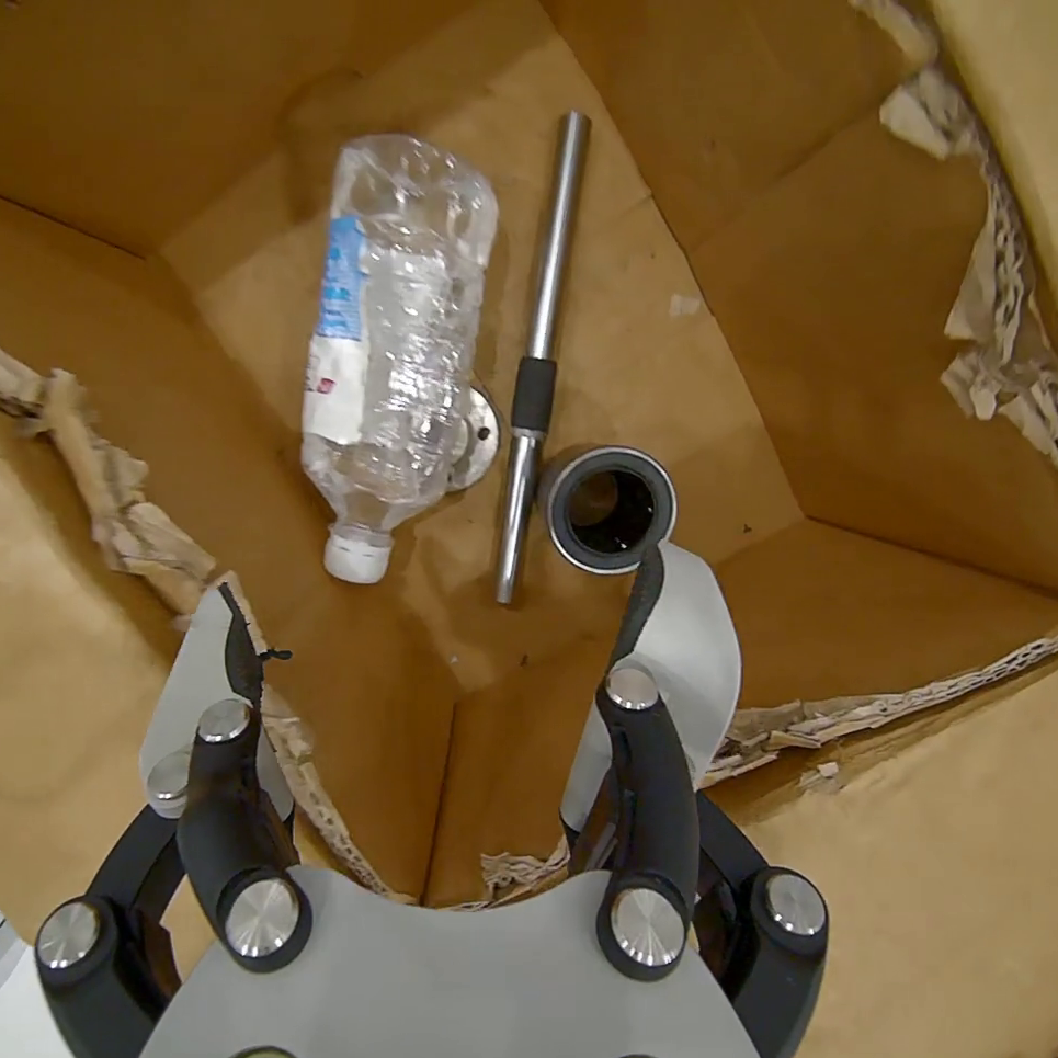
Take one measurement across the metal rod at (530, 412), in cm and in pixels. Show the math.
Real span: about 23.1 cm
Endpoints: (500, 603), (579, 112)
Apparent span = sqrt((579 - 500)^2 + (603 - 112)^2) = 497 px
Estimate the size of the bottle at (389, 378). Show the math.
Real span: about 18.2 cm
Endpoints: (361, 582), (423, 142)
Apparent span = sqrt((423 - 361)^2 + (582 - 142)^2) = 444 px
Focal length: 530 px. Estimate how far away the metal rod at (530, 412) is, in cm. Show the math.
Depth = focal length * real span / apparent span = 530 * 23.1 / 497 = 24.6 cm
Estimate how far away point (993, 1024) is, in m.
0.141
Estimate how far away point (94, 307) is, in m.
0.188
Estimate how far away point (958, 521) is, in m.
0.160
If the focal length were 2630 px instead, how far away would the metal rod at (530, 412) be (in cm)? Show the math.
Depth = focal length * real span / apparent span = 2630 * 23.1 / 497 = 122.2 cm
